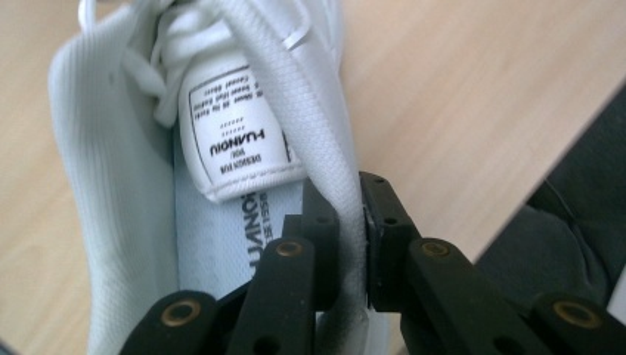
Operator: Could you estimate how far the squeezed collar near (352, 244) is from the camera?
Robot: 8.9 centimeters
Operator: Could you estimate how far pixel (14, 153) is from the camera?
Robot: 23.2 centimeters
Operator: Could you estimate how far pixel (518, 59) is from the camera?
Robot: 23.1 centimeters
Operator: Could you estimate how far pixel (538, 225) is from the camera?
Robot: 32.4 centimeters
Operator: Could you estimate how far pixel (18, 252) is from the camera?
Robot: 23.4 centimeters
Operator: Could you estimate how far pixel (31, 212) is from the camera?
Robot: 23.3 centimeters
